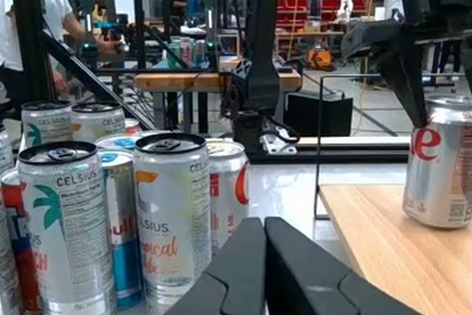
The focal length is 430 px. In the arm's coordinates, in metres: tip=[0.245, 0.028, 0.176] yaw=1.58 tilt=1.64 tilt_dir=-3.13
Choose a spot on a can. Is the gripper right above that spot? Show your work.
Can: at (172, 156)
Spot straight below the gripper: below the image
Error right in the image ≈ -0.046 m
Error up in the image ≈ 0.202 m
Image right, in the arm's axes = (cos(yaw), sin(yaw)) = (cos(1.58), sin(1.58)) = (-0.009, 1.000)
Image up, in the arm's axes = (-sin(yaw), cos(yaw)) = (-1.000, -0.009)
Move = error right · image right + error up · image up = -0.046 · (-0.009, 1.000) + 0.202 · (-1.000, -0.009) = (-0.202, -0.048) m
Target = tip + move = (0.245, 0.028) + (-0.202, -0.048) = (0.043, -0.020) m
Distance to move = √((-0.202)² + (-0.048)²) = 0.208 m
Lined up (within 0.02 m)? 0.208 ≥ 0.02, so no
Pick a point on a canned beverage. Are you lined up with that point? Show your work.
Canned beverage: at (447, 144)
Spot straight below the gripper: below the image
Error right in the image ≈ 0.206 m
Error up in the image ≈ 0.303 m
Image right, in the arm's axes = (cos(yaw), sin(yaw)) = (cos(1.58), sin(1.58)) = (-0.009, 1.000)
Image up, in the arm's axes = (-sin(yaw), cos(yaw)) = (-1.000, -0.009)
Move = error right · image right + error up · image up = 0.206 · (-0.009, 1.000) + 0.303 · (-1.000, -0.009) = (-0.305, 0.203) m
Target = tip + move = (0.245, 0.028) + (-0.305, 0.203) = (-0.060, 0.231) m
Distance to move = √((-0.305)² + 0.203²) = 0.366 m
Lined up (within 0.02 m)? 0.366 ≥ 0.02, so no
